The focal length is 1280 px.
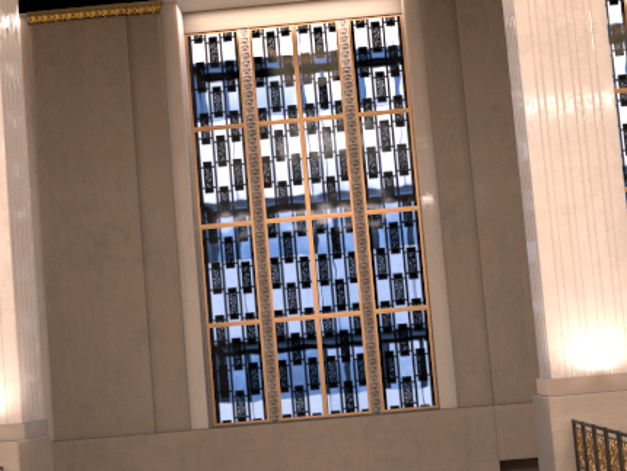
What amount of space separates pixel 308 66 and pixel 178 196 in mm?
2561

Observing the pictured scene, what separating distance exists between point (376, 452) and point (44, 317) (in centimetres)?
468

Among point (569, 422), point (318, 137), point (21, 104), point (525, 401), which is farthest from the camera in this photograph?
point (318, 137)

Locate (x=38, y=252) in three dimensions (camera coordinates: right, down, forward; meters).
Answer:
(-3.61, 0.23, 16.88)

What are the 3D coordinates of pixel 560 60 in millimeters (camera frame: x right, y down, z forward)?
(1912, -1351, 9955)

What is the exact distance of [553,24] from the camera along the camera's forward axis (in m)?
9.99

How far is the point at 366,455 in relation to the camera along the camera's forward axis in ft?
52.5

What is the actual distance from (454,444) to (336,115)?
470cm

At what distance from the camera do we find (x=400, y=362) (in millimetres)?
17081

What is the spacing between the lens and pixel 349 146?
1739cm

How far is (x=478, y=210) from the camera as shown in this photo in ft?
54.4

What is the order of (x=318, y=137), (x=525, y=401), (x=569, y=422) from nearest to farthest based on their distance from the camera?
(x=569, y=422) → (x=525, y=401) → (x=318, y=137)

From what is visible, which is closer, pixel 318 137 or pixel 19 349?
pixel 19 349

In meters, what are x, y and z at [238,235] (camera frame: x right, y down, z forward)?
(-1.01, 0.00, 17.36)

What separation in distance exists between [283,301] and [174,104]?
9.82 feet

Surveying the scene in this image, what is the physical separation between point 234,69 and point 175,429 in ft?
16.2

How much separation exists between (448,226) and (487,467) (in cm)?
310

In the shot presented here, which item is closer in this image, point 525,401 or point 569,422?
point 569,422

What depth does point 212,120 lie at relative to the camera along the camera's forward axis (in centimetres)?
1755

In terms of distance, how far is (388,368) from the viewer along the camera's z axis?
56.0 feet

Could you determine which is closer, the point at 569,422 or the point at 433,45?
the point at 569,422

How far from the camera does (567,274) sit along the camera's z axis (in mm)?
9782

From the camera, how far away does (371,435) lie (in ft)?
52.6
